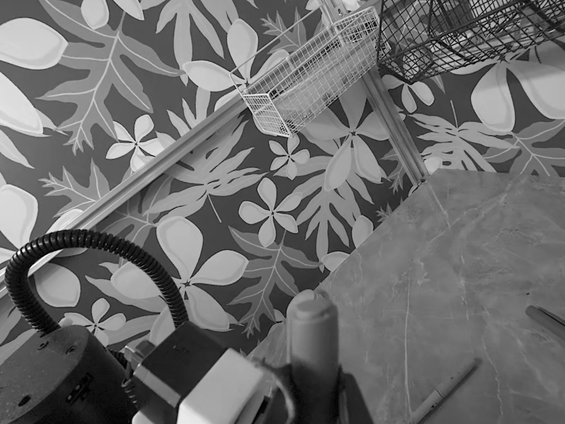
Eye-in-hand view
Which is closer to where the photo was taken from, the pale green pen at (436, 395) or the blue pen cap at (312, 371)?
Comparing the pale green pen at (436, 395) and the blue pen cap at (312, 371), the smaller distance from the camera belongs to the blue pen cap.
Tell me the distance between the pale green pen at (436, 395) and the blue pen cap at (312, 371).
The actual distance between the pale green pen at (436, 395) and the blue pen cap at (312, 371) is close to 39.0 cm.
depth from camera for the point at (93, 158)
The point at (93, 158) appears at a camera distance of 63.6 cm.
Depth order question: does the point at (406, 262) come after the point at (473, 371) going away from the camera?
yes
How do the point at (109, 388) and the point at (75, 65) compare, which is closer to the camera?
Between the point at (75, 65) and the point at (109, 388), the nearer to the camera turns out to be the point at (109, 388).
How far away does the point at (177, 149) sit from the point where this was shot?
The point at (177, 149) has a depth from the camera of 64.9 cm.
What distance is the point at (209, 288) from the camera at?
From the lens, the point at (209, 288) is about 73.9 cm away.
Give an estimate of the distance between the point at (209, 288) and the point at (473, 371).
The distance of the point at (209, 288) from the point at (473, 371) is about 53.0 cm.
